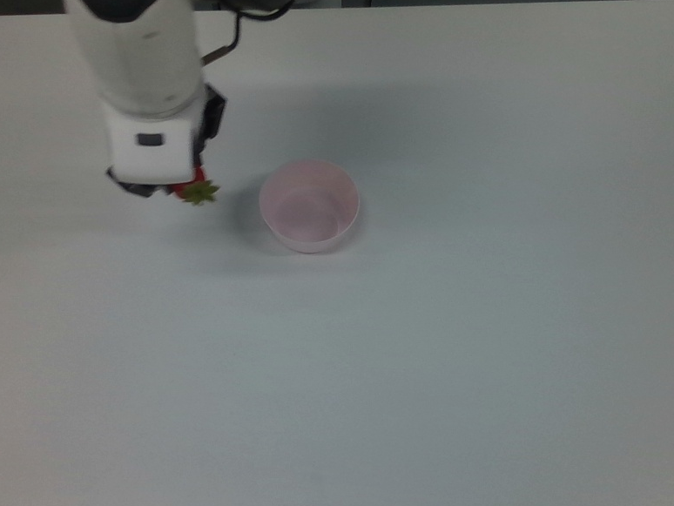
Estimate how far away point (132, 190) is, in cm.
74.8
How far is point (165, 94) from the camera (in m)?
0.591
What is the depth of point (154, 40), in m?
0.518
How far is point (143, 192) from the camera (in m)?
0.773
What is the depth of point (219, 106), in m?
0.762
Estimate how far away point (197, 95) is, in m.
0.627
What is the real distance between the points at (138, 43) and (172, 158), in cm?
12.5
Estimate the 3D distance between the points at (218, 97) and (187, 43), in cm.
21.0
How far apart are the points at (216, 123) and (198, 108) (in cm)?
15.7
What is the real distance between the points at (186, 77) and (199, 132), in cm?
11.5
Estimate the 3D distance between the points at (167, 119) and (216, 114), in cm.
15.5
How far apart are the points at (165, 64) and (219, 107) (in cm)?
21.9
